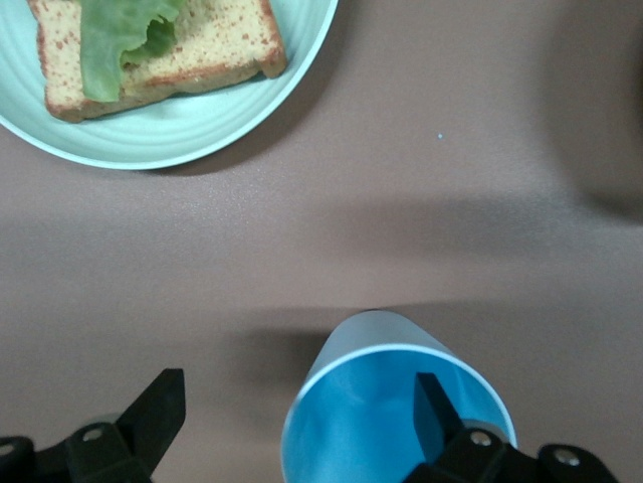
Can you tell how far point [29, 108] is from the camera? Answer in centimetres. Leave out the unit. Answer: 19
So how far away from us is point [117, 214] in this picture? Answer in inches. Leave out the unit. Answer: 8
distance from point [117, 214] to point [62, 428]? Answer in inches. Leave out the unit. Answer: 5
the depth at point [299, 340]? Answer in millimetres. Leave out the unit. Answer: 211
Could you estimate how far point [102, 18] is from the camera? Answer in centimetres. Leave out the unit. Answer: 16
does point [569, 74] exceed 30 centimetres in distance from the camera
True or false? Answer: false
